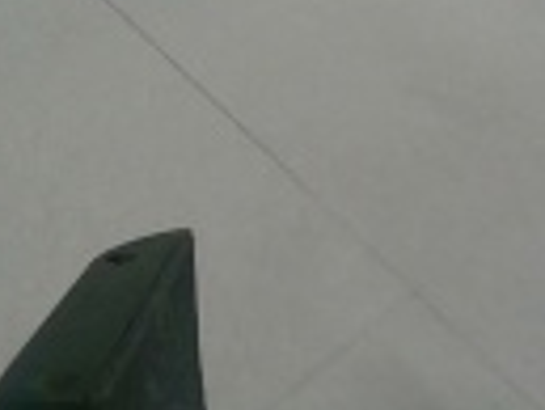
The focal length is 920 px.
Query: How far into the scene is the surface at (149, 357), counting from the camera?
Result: The camera is 8.4 centimeters from the surface at (149, 357).
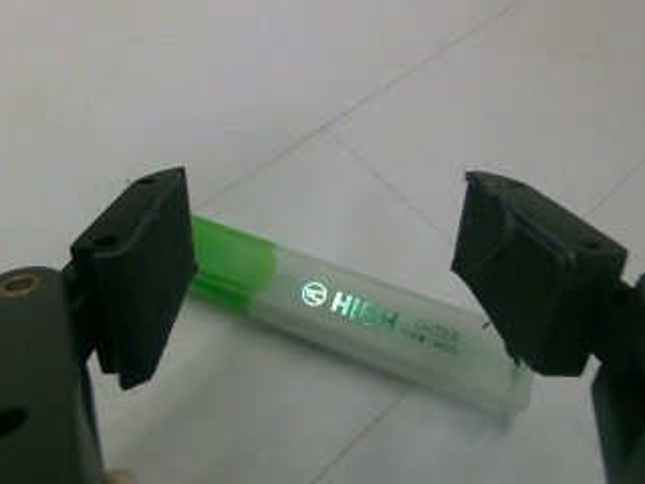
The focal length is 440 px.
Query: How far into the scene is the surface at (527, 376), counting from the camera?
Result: The camera is 12.2 centimeters from the surface at (527, 376).
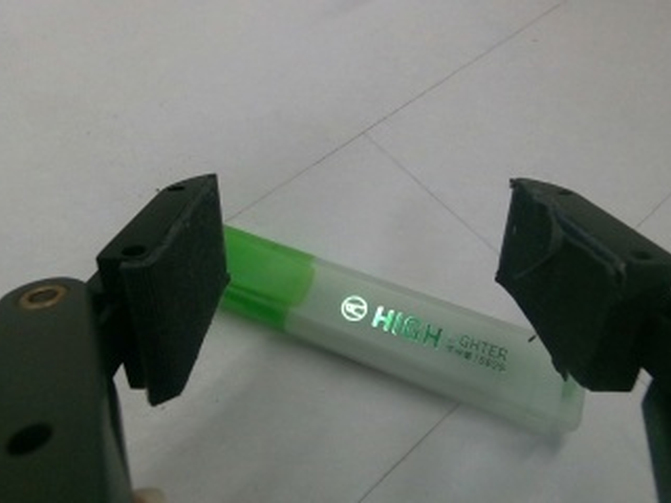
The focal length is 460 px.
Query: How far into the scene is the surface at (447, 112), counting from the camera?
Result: The camera is 18.1 centimeters from the surface at (447, 112).
